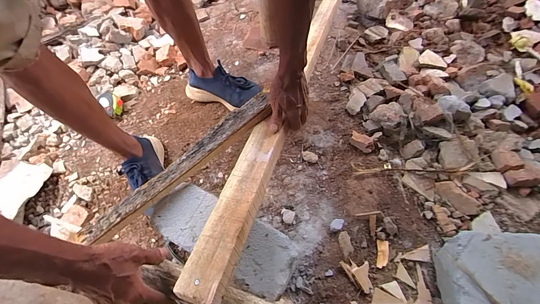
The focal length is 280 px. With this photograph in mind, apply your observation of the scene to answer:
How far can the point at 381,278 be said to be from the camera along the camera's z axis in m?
0.599

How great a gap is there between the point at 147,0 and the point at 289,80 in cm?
39.4

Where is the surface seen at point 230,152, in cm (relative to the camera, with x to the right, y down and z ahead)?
(-10.7, 0.2, 76.9)

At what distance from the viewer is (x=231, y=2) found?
1.211 meters

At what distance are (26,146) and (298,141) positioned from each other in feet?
2.862

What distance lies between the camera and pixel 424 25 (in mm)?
1060

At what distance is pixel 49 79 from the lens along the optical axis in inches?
18.97

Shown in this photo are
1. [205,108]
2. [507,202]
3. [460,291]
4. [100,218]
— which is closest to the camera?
[100,218]

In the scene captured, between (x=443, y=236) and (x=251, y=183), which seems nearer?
(x=251, y=183)

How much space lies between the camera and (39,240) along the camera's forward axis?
301 mm

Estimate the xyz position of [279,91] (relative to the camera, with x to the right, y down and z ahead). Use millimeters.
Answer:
(17, -114, 531)

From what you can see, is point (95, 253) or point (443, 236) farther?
point (443, 236)

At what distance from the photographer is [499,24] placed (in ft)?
3.233

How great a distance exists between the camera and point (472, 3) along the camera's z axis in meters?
1.036

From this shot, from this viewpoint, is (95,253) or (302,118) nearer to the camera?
(95,253)

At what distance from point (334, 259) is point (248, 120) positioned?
345mm

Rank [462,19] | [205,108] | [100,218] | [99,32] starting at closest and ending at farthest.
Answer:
1. [100,218]
2. [205,108]
3. [462,19]
4. [99,32]

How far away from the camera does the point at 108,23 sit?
116.0cm

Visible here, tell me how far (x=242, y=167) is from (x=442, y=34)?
939mm

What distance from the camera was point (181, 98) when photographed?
95.4 centimetres

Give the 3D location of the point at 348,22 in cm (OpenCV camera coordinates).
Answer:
(30.7, -51.1, 111.4)

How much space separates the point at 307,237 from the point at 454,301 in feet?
0.937

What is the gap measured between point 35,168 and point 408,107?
3.682 ft
